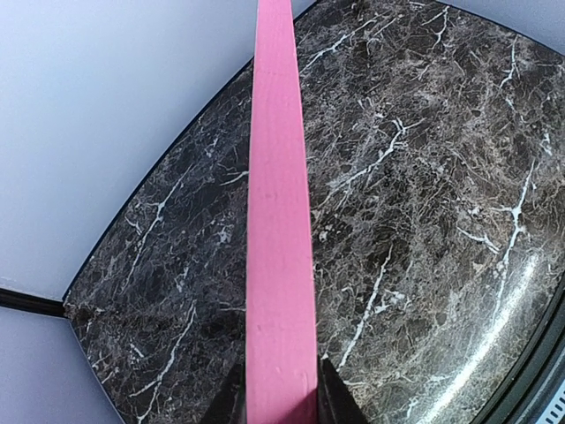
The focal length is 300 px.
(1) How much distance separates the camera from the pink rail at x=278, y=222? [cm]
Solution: Somewhere near 9.2cm.
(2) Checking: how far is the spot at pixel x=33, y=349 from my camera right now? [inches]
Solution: About 17.3in.
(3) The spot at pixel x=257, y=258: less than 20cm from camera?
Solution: Yep
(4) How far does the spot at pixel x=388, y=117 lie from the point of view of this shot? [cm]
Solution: Roughly 45.8cm from the viewpoint.
